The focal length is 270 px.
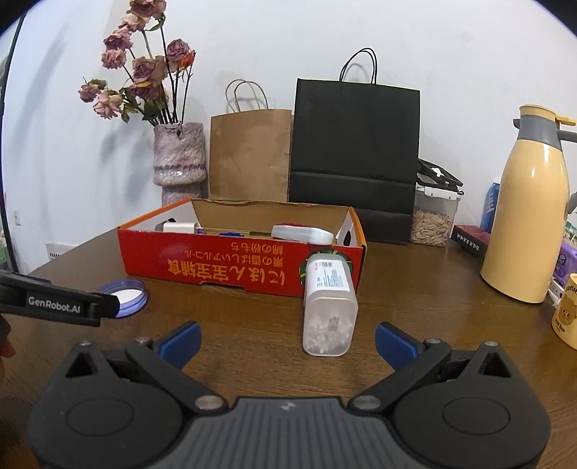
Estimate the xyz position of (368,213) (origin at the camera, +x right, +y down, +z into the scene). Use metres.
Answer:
(0.156, -0.094, 0.507)

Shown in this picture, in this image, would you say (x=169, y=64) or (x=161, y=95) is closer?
(x=169, y=64)

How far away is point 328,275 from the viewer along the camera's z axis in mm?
222

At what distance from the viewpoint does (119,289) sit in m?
0.292

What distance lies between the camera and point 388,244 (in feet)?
1.688

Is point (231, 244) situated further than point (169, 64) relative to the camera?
No

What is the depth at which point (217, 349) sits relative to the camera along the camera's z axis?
0.731ft

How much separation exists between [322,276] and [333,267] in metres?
0.019

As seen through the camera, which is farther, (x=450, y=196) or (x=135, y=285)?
(x=450, y=196)

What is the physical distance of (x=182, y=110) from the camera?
1.943 feet

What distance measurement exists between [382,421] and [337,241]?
0.452 m

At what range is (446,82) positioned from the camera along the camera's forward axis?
0.457m

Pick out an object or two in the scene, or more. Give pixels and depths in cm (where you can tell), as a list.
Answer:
- seed jar [435, 217]: 49.5 cm
- mug [568, 310]
- yellow thermos [528, 213]
- lid [124, 293]: 28.8 cm
- white plastic container [329, 304]: 19.9 cm

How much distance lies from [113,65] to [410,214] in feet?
2.535

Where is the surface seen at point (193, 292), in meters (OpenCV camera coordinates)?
(-0.117, 0.038, 0.312)

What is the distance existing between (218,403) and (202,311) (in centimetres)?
23.3

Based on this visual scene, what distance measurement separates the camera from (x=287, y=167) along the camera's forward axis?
0.547m

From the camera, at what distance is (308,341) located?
0.217 metres
